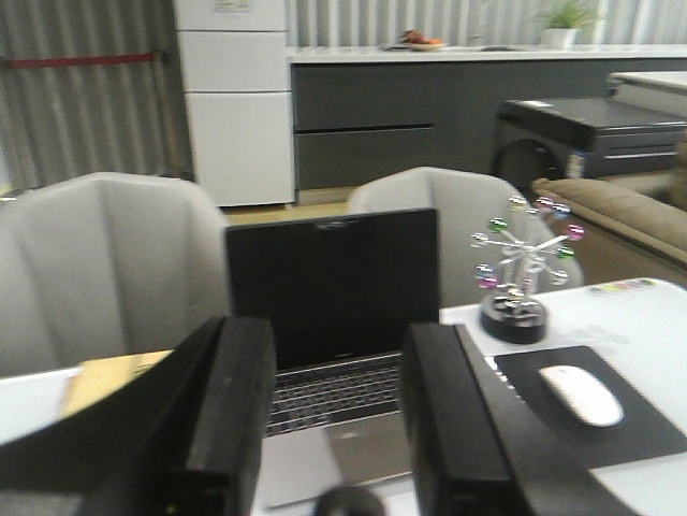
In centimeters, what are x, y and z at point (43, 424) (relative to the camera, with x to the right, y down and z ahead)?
(-36.0, 22.7, 63.5)

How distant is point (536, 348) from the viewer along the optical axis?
79.1 cm

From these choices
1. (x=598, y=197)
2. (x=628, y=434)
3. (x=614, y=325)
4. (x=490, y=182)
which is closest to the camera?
(x=628, y=434)

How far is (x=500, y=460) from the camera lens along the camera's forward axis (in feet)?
0.246

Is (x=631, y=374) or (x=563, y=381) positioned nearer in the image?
(x=563, y=381)

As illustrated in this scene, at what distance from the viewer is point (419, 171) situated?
1100 mm

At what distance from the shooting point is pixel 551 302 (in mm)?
915

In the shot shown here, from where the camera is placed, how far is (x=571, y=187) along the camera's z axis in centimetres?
173.6

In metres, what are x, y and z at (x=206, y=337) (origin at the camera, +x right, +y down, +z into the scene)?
(-0.027, 0.020, 0.103)

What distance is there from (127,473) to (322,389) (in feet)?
2.113

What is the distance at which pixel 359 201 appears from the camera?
1.022m

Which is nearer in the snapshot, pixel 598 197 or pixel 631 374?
pixel 631 374

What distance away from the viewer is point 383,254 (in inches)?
28.53

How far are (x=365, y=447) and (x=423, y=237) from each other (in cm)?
28.8

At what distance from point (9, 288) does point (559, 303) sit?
3.034ft

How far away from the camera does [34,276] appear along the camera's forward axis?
36.16 inches

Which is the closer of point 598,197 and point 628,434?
point 628,434

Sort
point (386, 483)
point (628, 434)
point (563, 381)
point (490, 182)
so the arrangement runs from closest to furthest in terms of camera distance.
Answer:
1. point (386, 483)
2. point (628, 434)
3. point (563, 381)
4. point (490, 182)

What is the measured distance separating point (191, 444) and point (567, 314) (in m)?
0.897

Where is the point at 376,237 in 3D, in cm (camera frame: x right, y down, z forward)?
(4.3, 0.4, 71.5)

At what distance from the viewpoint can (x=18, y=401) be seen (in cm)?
66.7

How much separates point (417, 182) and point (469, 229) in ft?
0.469

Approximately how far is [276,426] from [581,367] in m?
0.434
